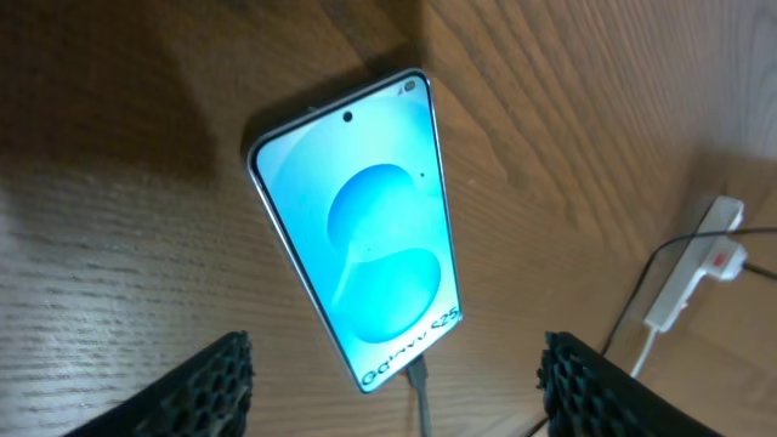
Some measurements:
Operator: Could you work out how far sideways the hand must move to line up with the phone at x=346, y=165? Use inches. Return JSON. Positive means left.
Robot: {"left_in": 0.6}
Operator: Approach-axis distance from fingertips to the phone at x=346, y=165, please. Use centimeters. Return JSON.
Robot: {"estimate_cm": 5.9}
